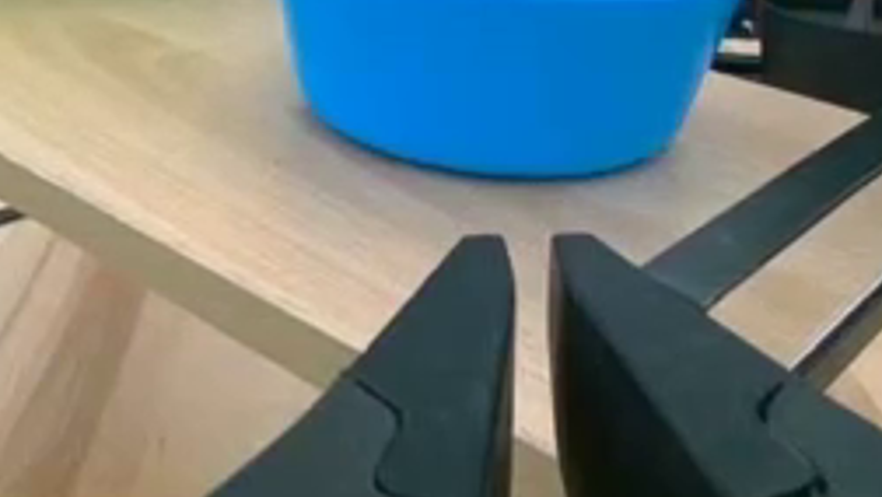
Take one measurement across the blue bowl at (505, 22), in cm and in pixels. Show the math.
True span ≈ 9.6 cm
Edge pixels: (286, 12), (707, 59)
Span in the image = √((707 − 286)² + (59 − 12)²) = 424 px
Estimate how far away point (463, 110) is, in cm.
24.4
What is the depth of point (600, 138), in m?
0.249
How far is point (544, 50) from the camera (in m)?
0.232
